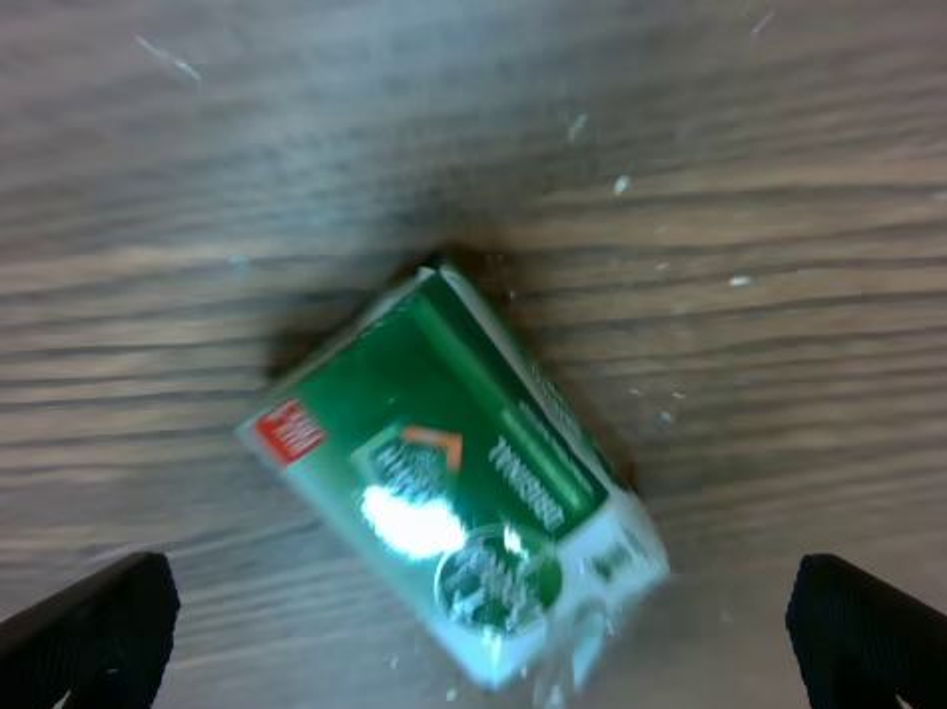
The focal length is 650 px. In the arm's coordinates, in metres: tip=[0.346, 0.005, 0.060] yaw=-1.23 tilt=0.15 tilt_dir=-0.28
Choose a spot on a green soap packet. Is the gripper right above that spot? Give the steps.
Green soap packet: pixel (419, 431)
Going straight down, the gripper lands at: (456, 473)
Error right in the image: about -0.006 m
Error up in the image: about 0.009 m
Image right, in the arm's axes = (cos(yaw), sin(yaw)) = (cos(-1.23), sin(-1.23)) = (0.334, -0.942)
Image up, in the arm's axes = (-sin(yaw), cos(yaw)) = (0.942, 0.334)
Move = error right * image right + error up * image up = -0.006 * (0.334, -0.942) + 0.009 * (0.942, 0.334) = (0.006, 0.009) m
Goal = tip + move = (0.346, 0.005) + (0.006, 0.009) = (0.352, 0.014) m
Distance to move = sqrt(0.006^2 + 0.009^2) = 0.011 m
Lined up (within 0.02 m)? 0.011 < 0.02, so yes
